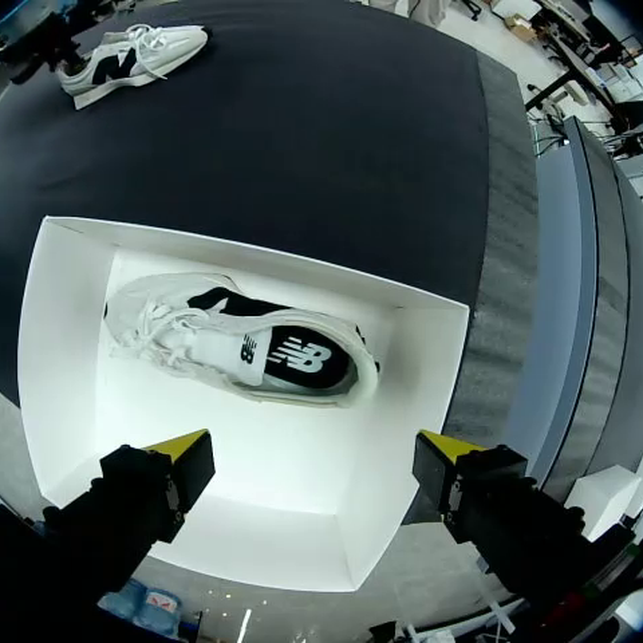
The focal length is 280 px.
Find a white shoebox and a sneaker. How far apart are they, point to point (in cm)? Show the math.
White shoebox: pixel (300, 509), depth: about 33.1 cm
Sneaker: pixel (190, 322), depth: about 22.5 cm
Gap across the image: about 26.8 cm
Depth gap = 33.1 - 22.5 = 10.6 cm
Distance = sqrt(gap across the image^2 + depth gap^2) = sqrt(26.8^2 + 10.6^2) = 28.8 cm
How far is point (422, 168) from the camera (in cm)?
32.2
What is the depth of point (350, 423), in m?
0.330
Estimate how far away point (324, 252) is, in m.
0.317
